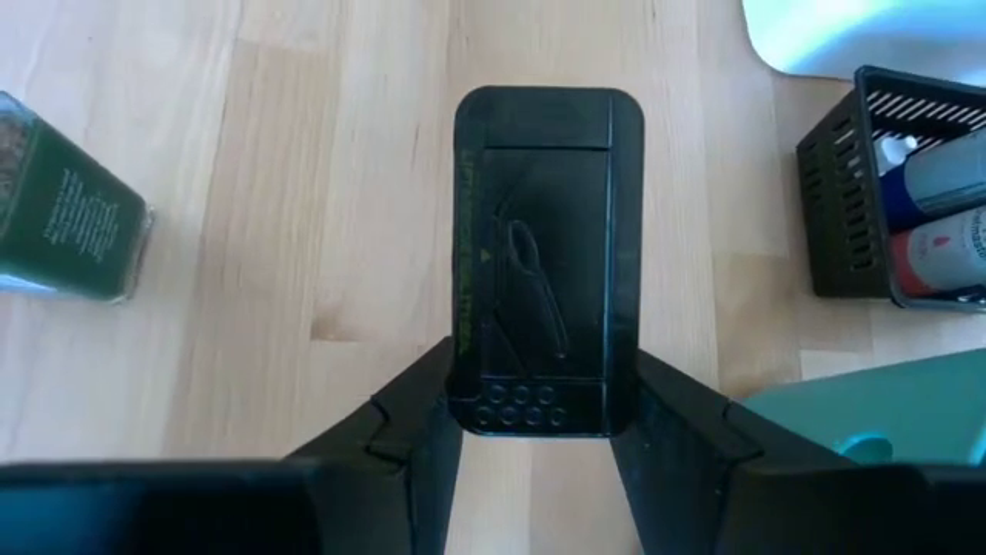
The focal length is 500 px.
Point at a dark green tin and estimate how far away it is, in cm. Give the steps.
Location: (543, 255)
Edges: (540, 437), (550, 87)
Span in the image = sqrt((550 - 540)^2 + (437 - 87)^2) = 350 px
True span ≈ 5.6 cm
Depth = focal length * true span / span in the image = 500 * 5.6 / 350 = 8.0 cm
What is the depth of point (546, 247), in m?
0.080
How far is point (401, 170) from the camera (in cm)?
22.5
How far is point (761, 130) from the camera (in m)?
0.276
